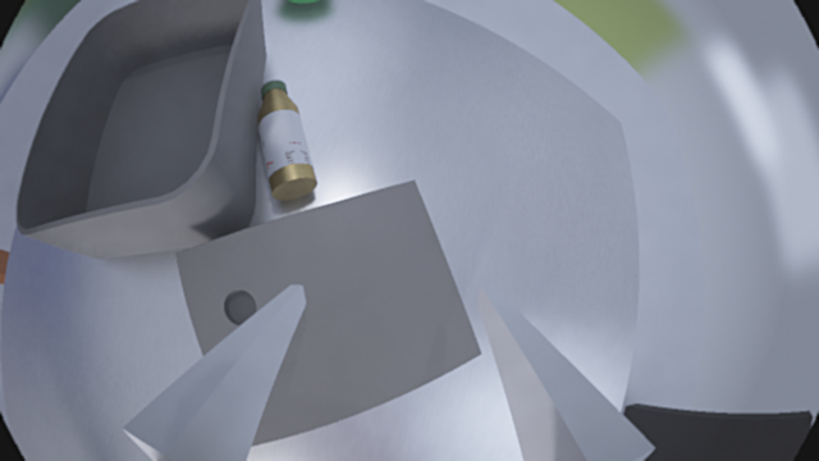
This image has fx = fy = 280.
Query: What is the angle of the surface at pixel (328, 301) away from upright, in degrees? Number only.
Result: 90
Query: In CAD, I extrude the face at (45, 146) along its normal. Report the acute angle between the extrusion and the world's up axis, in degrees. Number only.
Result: 90
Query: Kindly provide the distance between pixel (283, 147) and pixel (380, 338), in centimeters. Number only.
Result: 18
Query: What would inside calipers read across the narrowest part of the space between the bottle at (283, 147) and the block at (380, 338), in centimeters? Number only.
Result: 4
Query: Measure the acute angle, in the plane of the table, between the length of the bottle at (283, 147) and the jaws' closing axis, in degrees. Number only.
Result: 69
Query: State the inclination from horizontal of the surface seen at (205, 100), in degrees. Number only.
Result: 0
